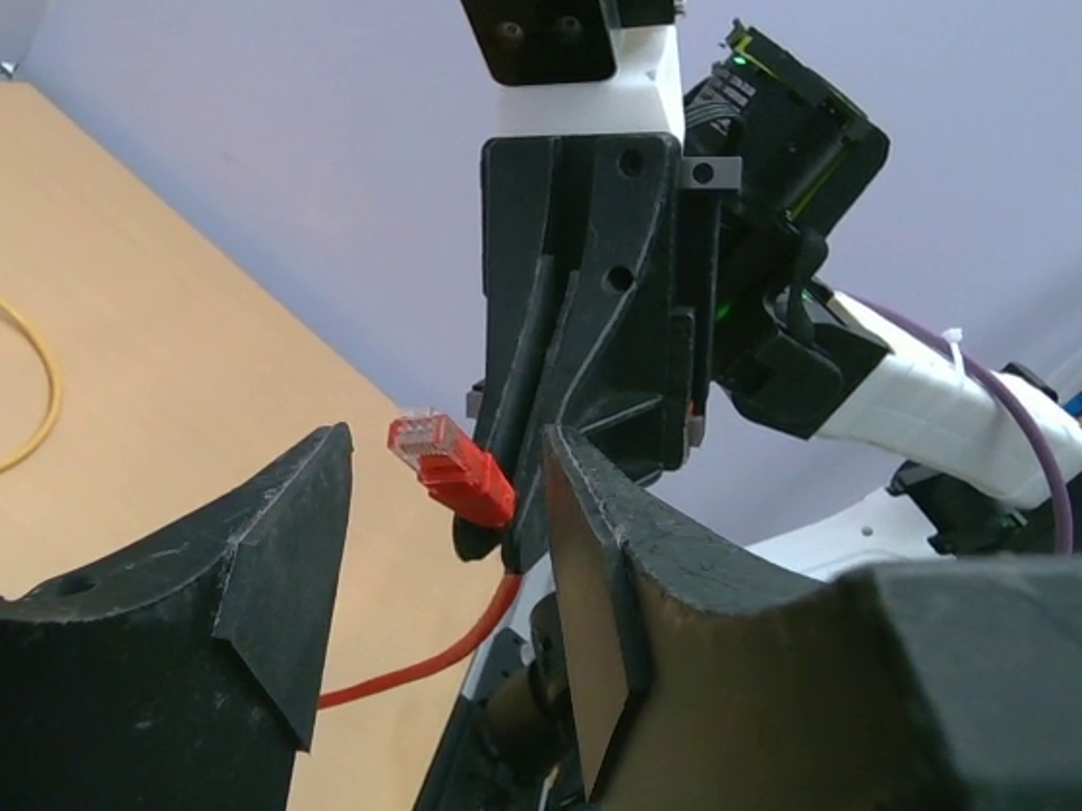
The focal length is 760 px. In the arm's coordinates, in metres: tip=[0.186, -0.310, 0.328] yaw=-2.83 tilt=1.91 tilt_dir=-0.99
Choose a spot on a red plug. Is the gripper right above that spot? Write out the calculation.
Red plug: pixel (459, 473)
Going straight down, the gripper lands at: (444, 441)
Error right in the image ~ 0.006 m
Error up in the image ~ -0.001 m
Image right, in the arm's axes = (cos(yaw), sin(yaw)) = (cos(-2.83), sin(-2.83)) = (-0.952, -0.307)
Image up, in the arm's axes = (-sin(yaw), cos(yaw)) = (0.307, -0.952)
Move = error right * image right + error up * image up = 0.006 * (-0.952, -0.307) + (-0.001) * (0.307, -0.952) = (-0.006, -0.001) m
Goal = tip + move = (0.186, -0.310) + (-0.006, -0.001) = (0.180, -0.311) m
Distance to move = sqrt((-0.006)**2 + (-0.001)**2) = 0.006 m
Lined up (within 0.02 m)? 0.006 < 0.02, so yes
